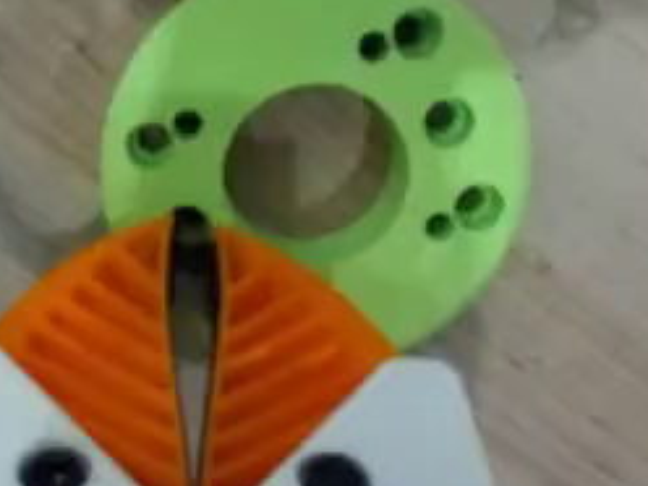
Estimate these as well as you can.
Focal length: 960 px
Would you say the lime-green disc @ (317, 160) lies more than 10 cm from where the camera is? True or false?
True.
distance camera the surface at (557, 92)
21.9 cm.
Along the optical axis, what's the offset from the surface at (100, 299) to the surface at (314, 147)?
4.5 cm.
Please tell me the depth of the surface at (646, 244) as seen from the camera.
23.1 cm.
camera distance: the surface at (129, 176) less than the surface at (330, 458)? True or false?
False.
